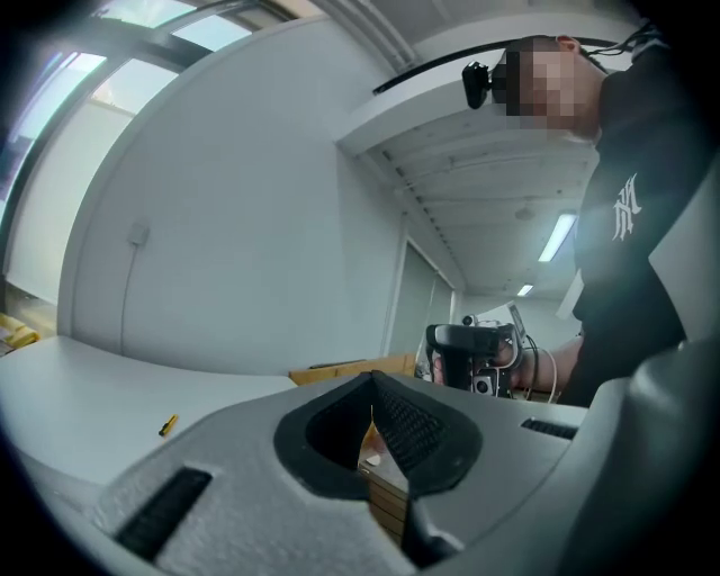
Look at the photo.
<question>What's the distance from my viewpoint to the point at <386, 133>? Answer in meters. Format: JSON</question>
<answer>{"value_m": 1.01}</answer>
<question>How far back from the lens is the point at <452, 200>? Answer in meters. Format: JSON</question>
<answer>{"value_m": 1.81}</answer>
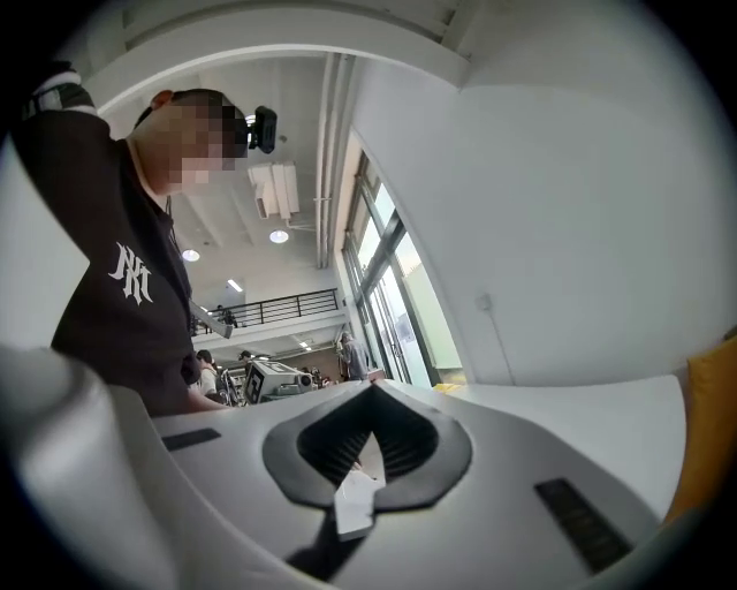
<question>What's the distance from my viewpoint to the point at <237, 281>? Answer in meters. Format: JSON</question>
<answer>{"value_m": 5.67}</answer>
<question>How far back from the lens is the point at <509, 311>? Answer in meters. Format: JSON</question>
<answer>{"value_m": 0.86}</answer>
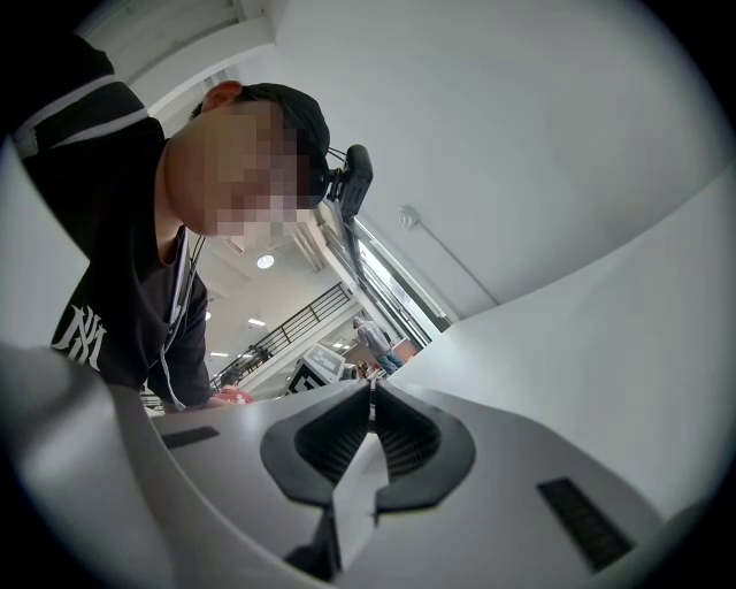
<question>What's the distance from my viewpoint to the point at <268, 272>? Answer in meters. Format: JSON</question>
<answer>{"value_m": 6.41}</answer>
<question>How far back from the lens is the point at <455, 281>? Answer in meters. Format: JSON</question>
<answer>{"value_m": 0.78}</answer>
